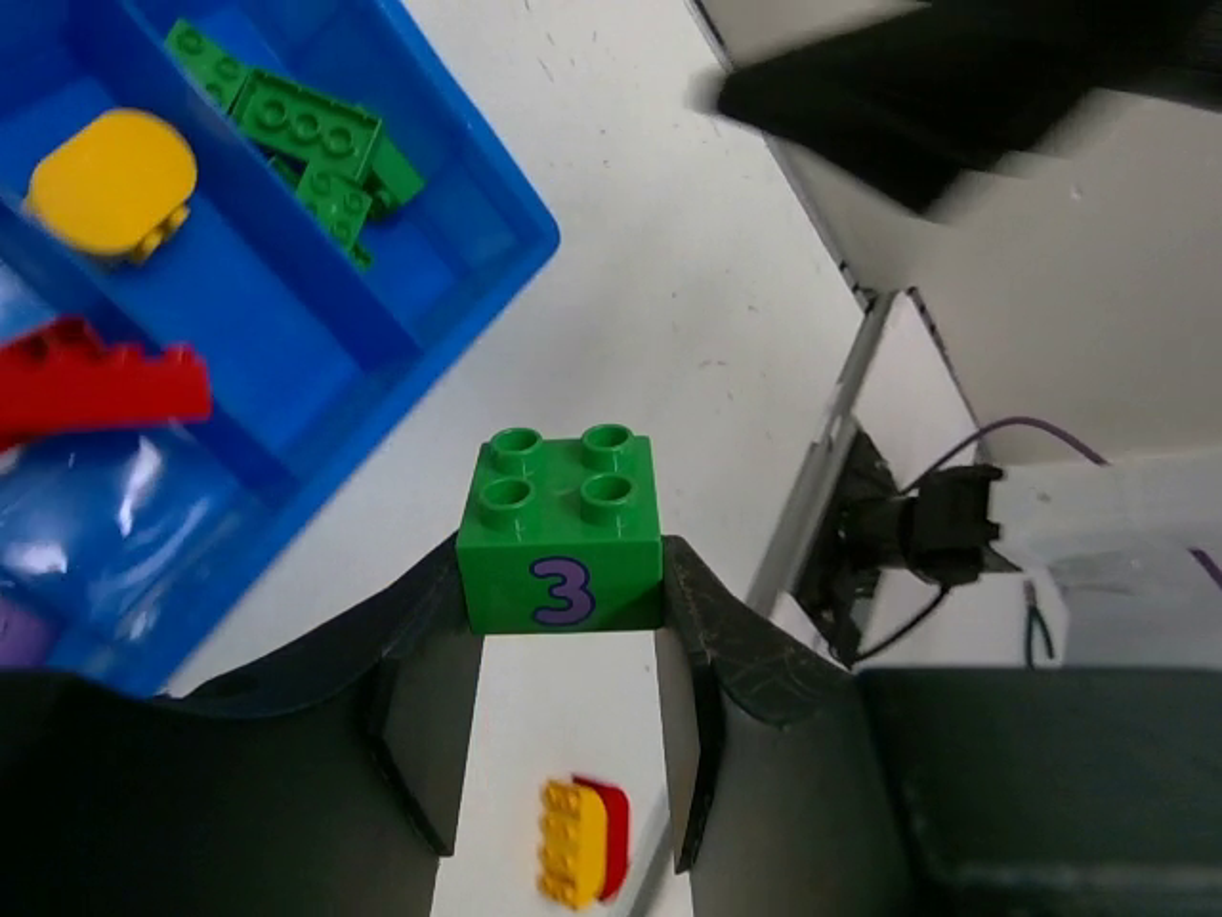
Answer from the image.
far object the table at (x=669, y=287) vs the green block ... The table.
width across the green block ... 32 millimeters.
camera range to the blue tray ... 359 millimeters.
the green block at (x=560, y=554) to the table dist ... 462 millimeters.
